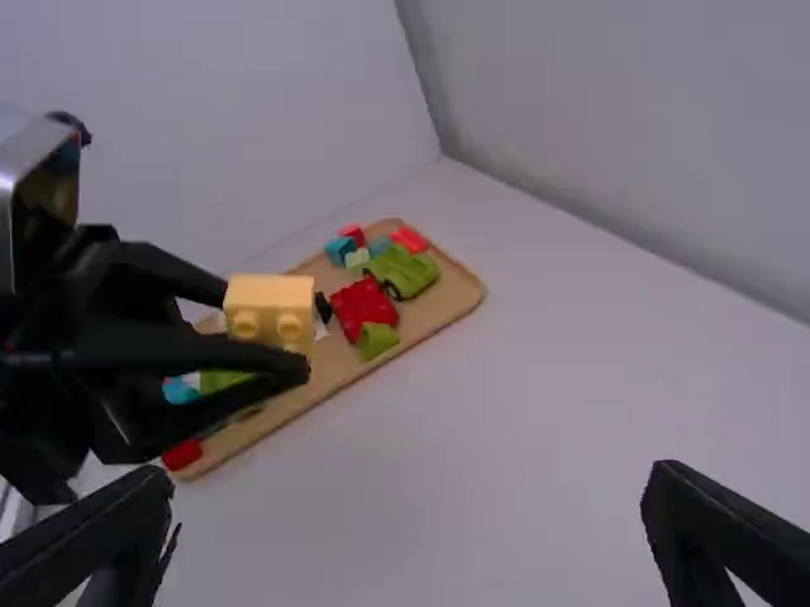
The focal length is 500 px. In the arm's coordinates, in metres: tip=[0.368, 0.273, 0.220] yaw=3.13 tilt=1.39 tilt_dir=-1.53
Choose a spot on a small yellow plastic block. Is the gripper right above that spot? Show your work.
Small yellow plastic block: at (268, 306)
Where the gripper would land: below the picture
Error right in the picture ≈ -0.057 m
Error up in the picture ≈ 0.094 m
Picture right, in the arm's axes = (cos(yaw), sin(yaw)) = (cos(3.13), sin(3.13)) = (-1.000, 0.012)
Picture up, in the arm's axes = (-sin(yaw), cos(yaw)) = (-0.012, -1.000)
Move = error right × picture right + error up × picture up = -0.057 × (-1.000, 0.012) + 0.094 × (-0.012, -1.000) = (0.056, -0.095) m
New position = tip + move = (0.368, 0.273) + (0.056, -0.095) = (0.424, 0.178) m
Distance to move = √(0.056² + (-0.095)²) = 0.110 m
Lined up (within 0.02 m)? 0.110 ≥ 0.02, so no
